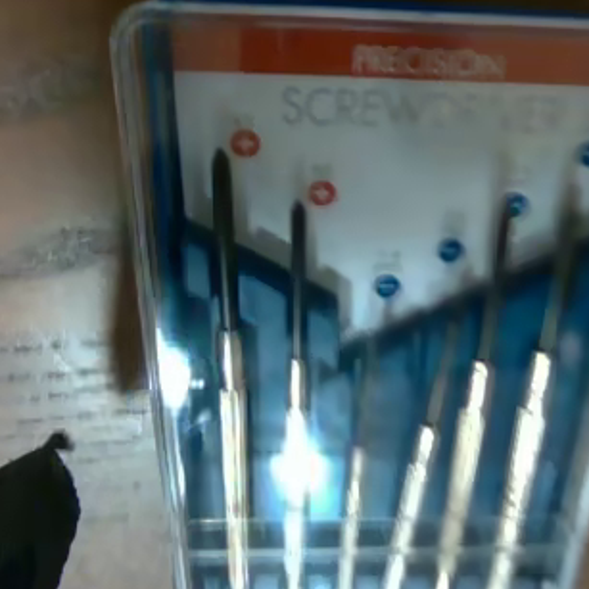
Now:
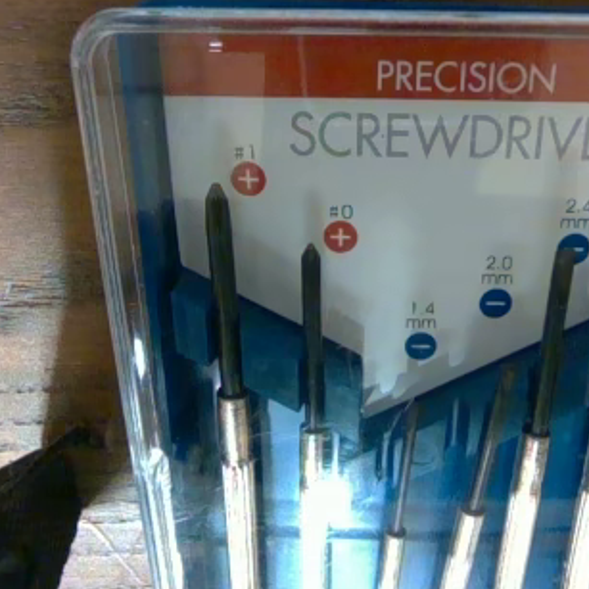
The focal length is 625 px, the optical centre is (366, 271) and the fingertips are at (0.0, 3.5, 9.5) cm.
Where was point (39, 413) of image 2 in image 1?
[11, 370]
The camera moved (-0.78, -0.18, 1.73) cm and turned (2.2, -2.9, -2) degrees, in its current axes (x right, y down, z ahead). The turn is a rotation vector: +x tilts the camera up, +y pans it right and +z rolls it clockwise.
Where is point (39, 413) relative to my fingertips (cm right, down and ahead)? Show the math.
In image 1: (11, 370)
Lens distortion: small
With the camera's turn undone = (11, 370) rotated by (-2.2, 2.9, 2) degrees = (46, 380)
Shift in y = 380 - 413 = -33 px
Pixels from centre = 380 - 271 = 109 px
Depth = (focal length * move down - pixels from centre * move ahead) / shift = (625 * (-0.18) - 109 * 1.73) / (-33) = (-112.5 - 188.57) / (-33) = -301.07 / (-33) = 9.1 cm
Right of the camera = (x - centre x) * depth / focal length = (39 - 366) * 9.1 / 625 = -4.8 cm
Down from the camera = (y - centre y) * depth / focal length = (413 - 271) * 9.1 / 625 = 2.1 cm
From the fingertips = (right, down, depth) - fingertips = (-4.8, 2.1, 9.1) - (0.0, 3.5, 9.5) = (-4.8, -1.4, -0.4) cm
Would the fingertips close on that exact spot? maybe
